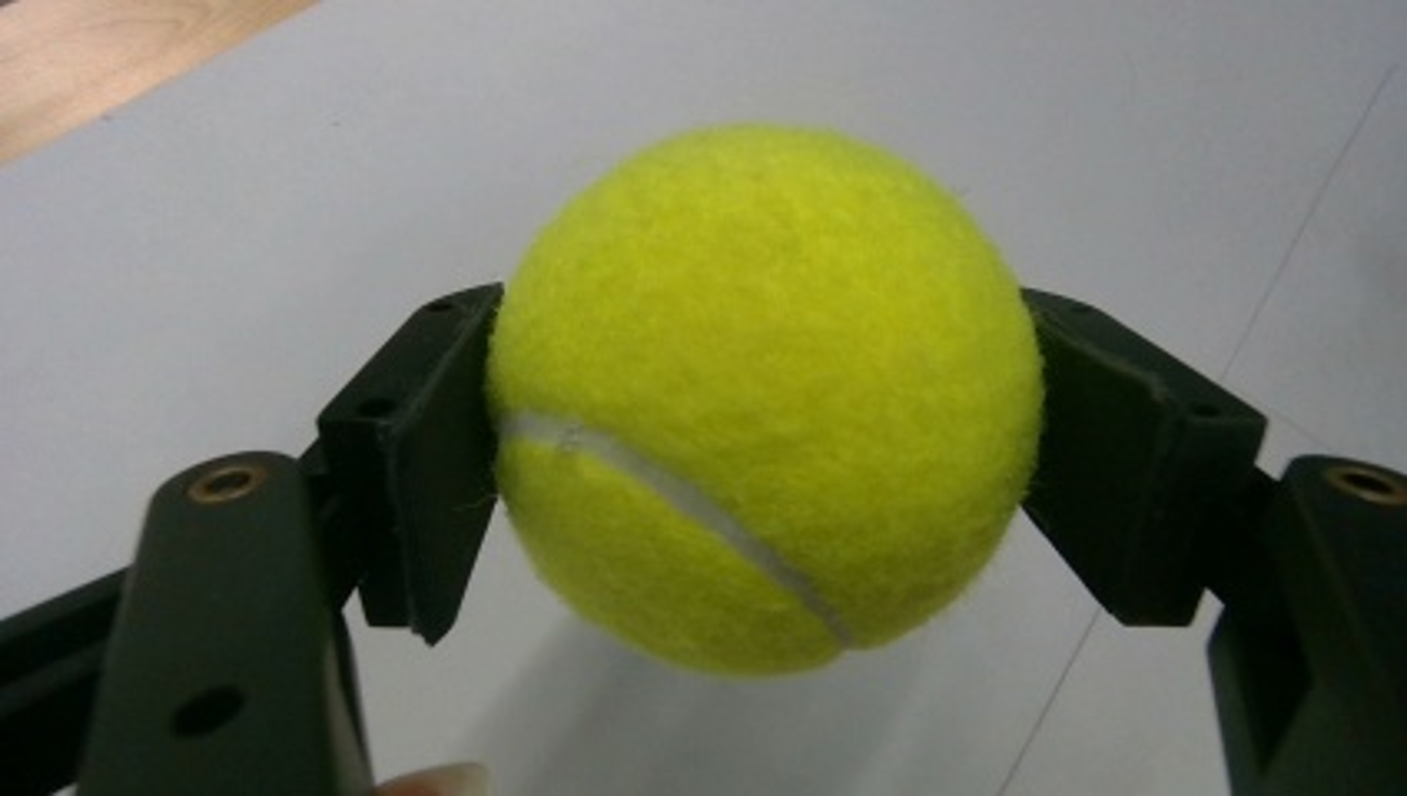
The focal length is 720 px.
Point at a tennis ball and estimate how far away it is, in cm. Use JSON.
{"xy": [764, 363], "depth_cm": 7.2}
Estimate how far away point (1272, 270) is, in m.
0.23
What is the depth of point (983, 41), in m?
0.27
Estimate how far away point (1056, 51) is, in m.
0.27
